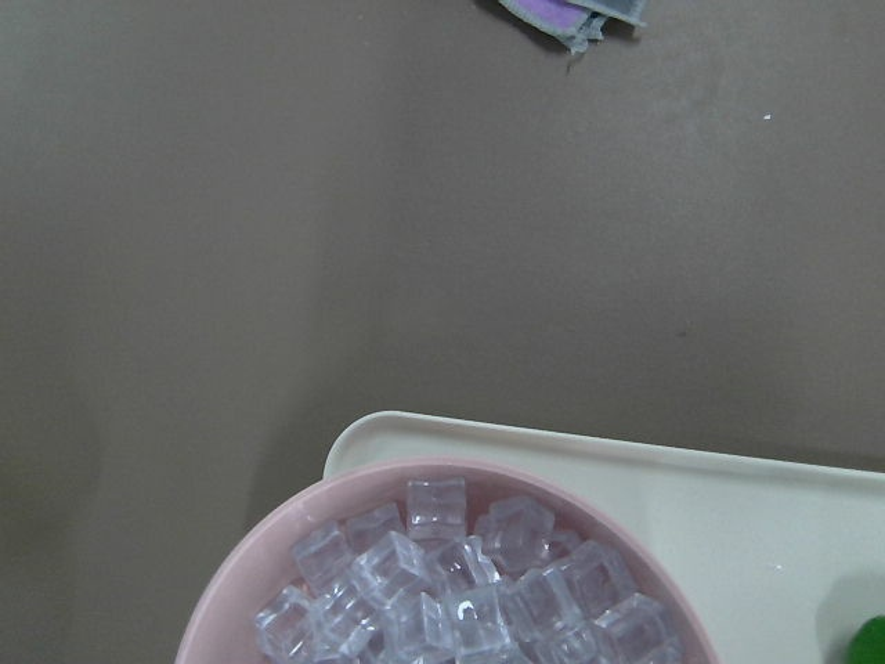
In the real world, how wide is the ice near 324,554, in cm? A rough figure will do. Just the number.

2

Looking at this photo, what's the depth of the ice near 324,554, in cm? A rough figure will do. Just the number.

27

